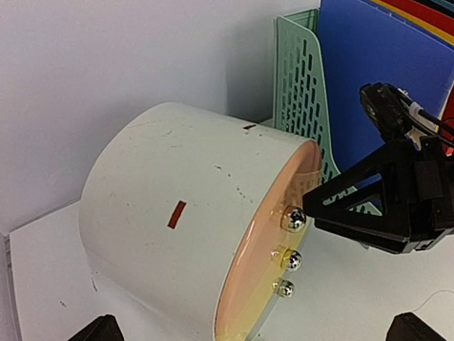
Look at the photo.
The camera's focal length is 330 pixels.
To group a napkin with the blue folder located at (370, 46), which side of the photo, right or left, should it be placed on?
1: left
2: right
2: right
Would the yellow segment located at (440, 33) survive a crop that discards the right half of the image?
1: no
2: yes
1: no
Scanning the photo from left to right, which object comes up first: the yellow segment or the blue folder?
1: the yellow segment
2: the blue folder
2: the blue folder
